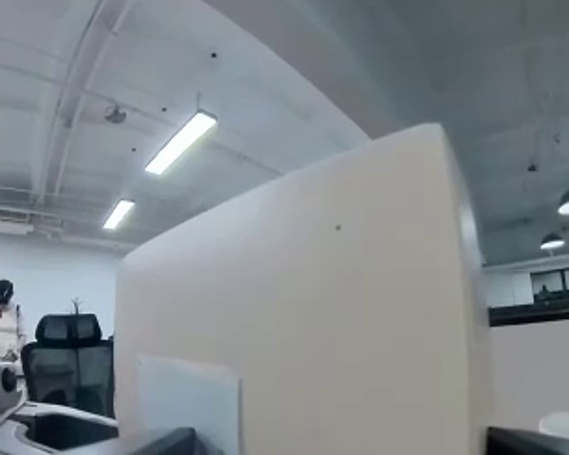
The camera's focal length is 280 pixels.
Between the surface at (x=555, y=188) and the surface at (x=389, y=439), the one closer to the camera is the surface at (x=389, y=439).
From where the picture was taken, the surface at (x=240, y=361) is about 3.1 in away.
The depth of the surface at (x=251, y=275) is 3.3 in.
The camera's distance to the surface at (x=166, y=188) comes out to 198.4 in.
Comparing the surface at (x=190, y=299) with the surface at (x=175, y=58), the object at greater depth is the surface at (x=175, y=58).
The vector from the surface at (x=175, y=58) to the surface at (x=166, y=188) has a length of 106.0 in.
